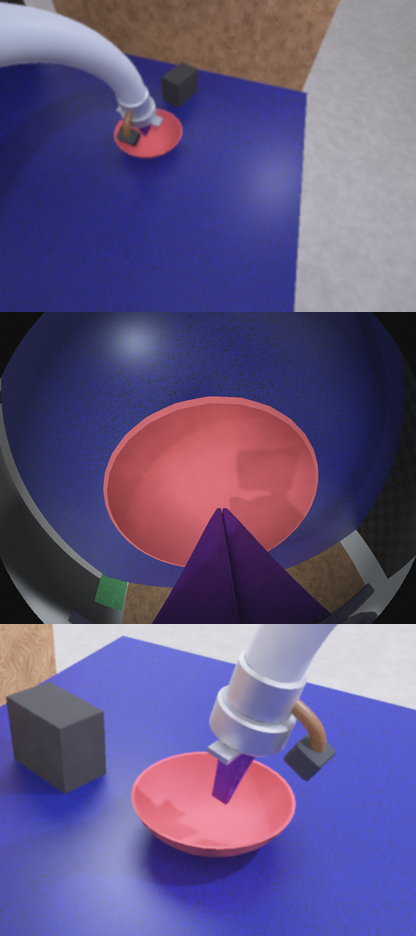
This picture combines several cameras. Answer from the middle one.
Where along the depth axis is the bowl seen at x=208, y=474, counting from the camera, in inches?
4.5 inches

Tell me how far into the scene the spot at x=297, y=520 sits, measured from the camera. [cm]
10.5 centimeters

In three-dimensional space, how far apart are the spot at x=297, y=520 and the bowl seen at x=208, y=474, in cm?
9.3 centimeters

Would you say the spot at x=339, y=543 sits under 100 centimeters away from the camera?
yes

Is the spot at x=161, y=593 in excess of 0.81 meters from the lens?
no

